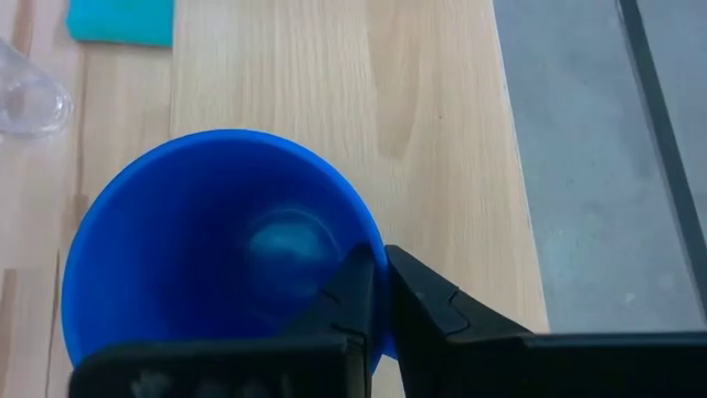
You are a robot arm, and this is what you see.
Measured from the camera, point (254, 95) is 20.4 centimetres away.
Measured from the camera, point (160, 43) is 36.3 centimetres away.
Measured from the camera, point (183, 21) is 21.2 centimetres away.
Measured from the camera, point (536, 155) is 116.7 centimetres away.
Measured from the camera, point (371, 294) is 7.8 centimetres away.
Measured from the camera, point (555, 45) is 124.9 centimetres away.
